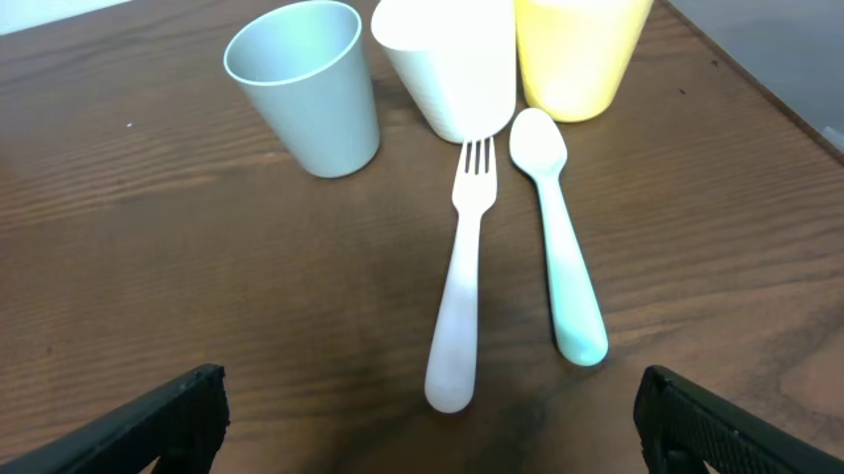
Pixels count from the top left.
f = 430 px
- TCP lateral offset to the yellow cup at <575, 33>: 7.7 centimetres to the right
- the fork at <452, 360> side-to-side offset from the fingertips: 1.3 centimetres to the right
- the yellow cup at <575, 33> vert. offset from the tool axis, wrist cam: 7.0 centimetres up
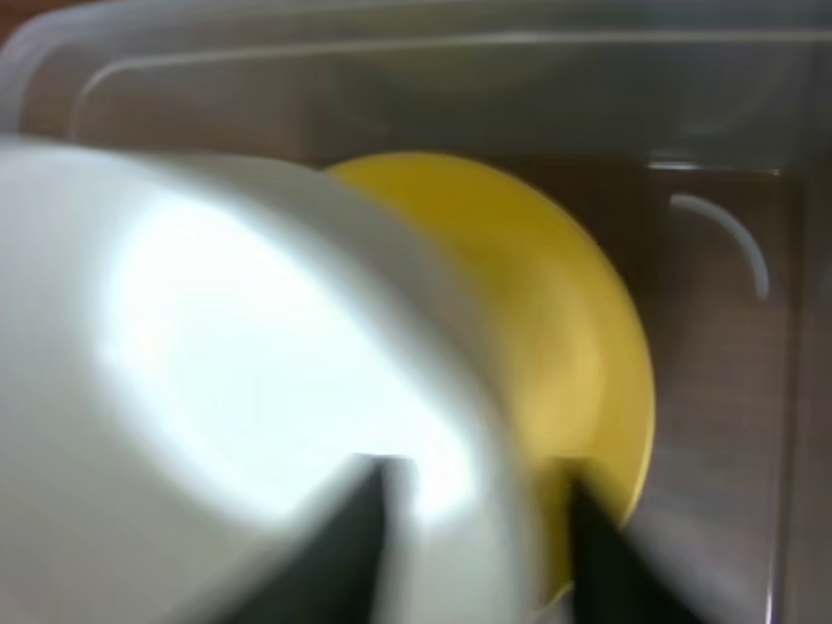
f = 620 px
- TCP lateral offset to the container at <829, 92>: 10.1 centimetres to the right
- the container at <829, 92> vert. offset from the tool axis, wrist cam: 4.8 centimetres up
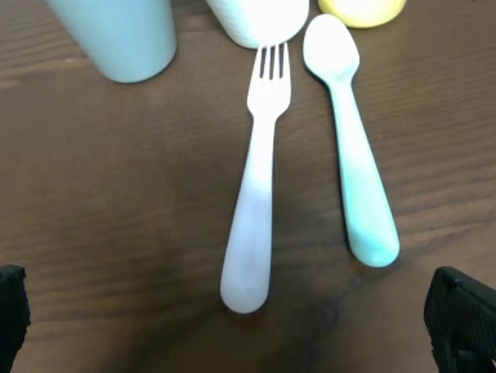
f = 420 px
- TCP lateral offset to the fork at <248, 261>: 1.3 centimetres to the right
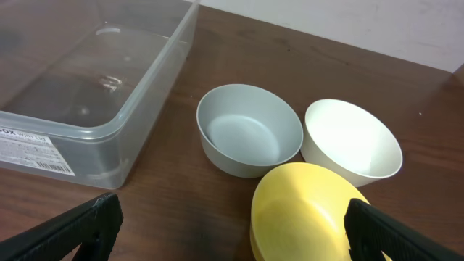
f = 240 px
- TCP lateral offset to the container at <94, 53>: 21.4 centimetres to the left
